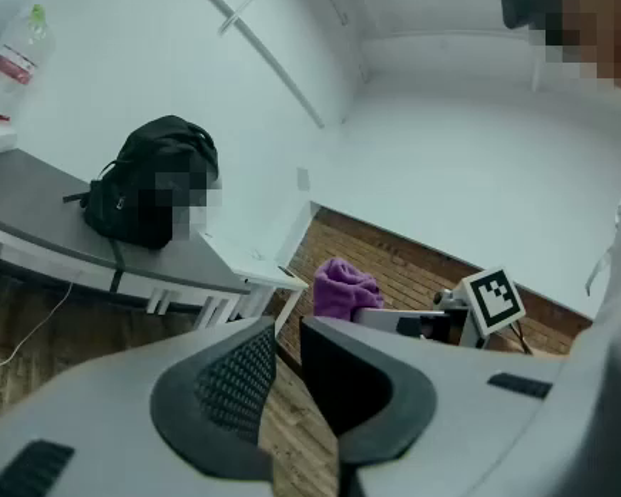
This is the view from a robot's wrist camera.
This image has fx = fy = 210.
the cloth at (343, 282) camera depth: 0.27 m
3D dist the cloth at (343, 282) to the spot at pixel (252, 37): 1.72 m
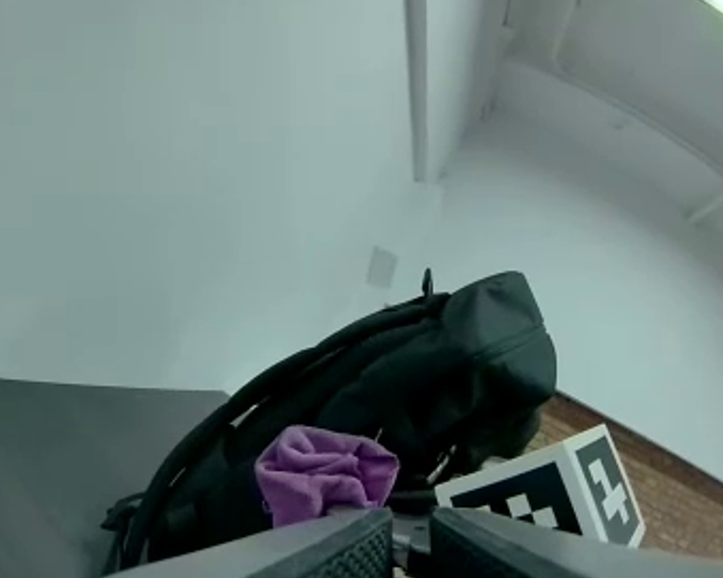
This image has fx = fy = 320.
the cloth at (323, 470) camera depth: 0.21 m
3D dist the cloth at (323, 470) to the backpack at (384, 384): 0.08 m
